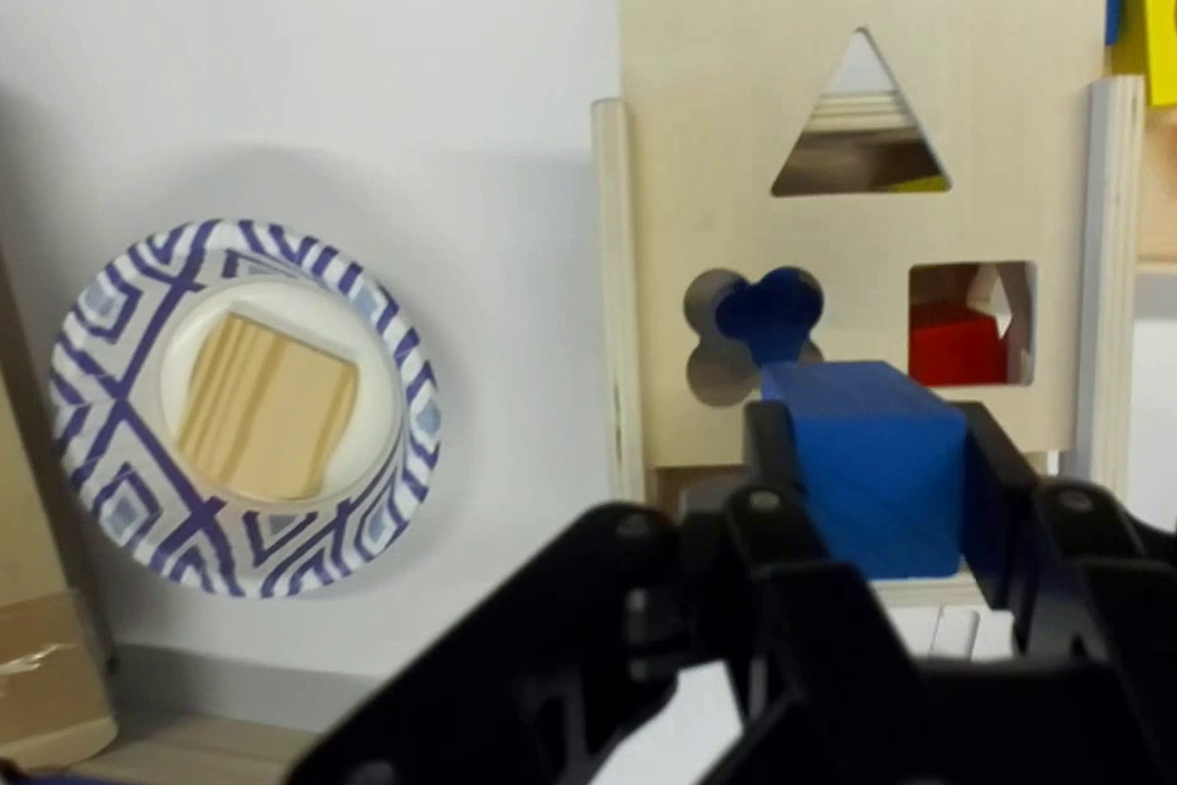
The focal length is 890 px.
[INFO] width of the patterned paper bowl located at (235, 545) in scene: 15.2 cm
